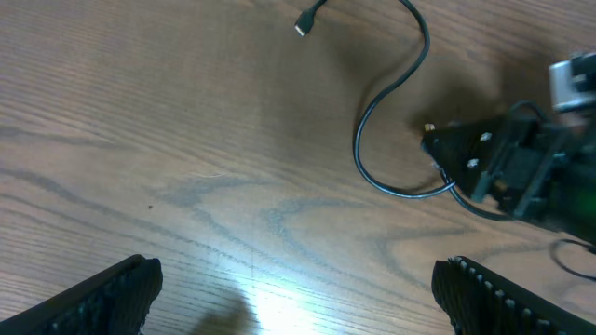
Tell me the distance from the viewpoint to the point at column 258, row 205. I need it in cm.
About 31.3 cm from the camera.
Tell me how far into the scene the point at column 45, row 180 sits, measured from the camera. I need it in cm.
It's roughly 30.8 cm from the lens.
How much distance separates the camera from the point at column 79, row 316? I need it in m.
The depth is 0.062 m.
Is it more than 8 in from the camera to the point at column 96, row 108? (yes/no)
Yes.
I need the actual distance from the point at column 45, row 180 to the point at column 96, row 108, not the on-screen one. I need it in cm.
Straight line: 8.9 cm.
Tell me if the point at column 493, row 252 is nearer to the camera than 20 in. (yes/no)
Yes.
